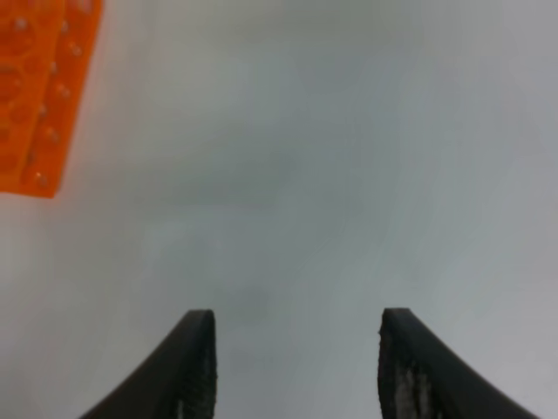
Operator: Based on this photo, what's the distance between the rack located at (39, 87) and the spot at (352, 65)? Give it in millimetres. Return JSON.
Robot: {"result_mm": 224}
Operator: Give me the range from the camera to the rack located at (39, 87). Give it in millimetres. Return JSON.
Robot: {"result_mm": 368}
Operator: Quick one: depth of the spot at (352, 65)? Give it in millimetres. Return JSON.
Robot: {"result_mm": 404}
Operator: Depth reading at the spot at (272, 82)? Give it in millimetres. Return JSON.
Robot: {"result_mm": 405}
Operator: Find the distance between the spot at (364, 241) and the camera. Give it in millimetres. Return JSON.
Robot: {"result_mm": 376}
